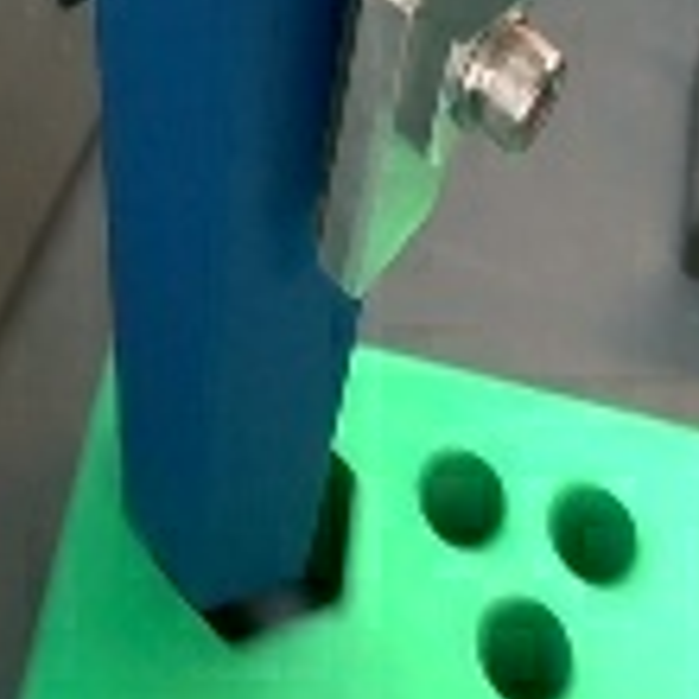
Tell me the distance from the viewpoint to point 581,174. About 38.8 cm
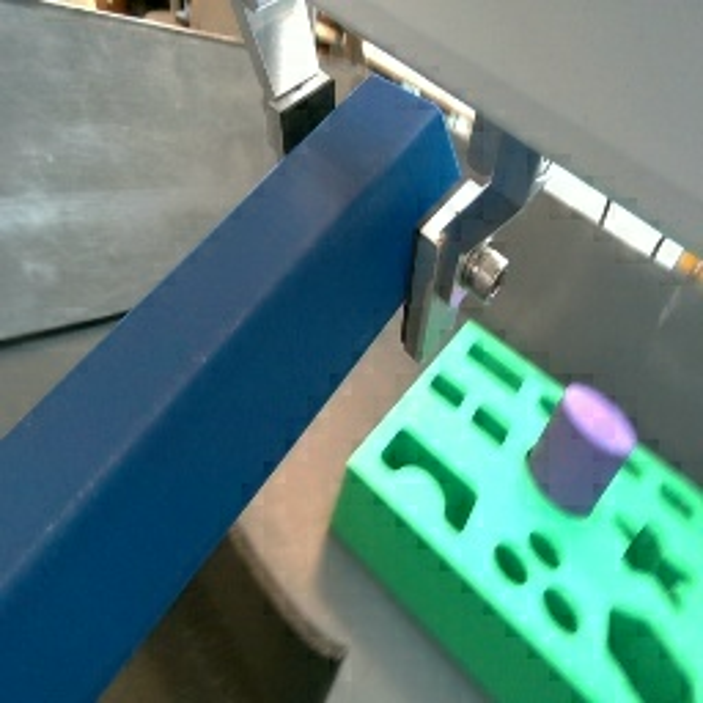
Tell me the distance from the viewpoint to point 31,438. About 9.8 cm
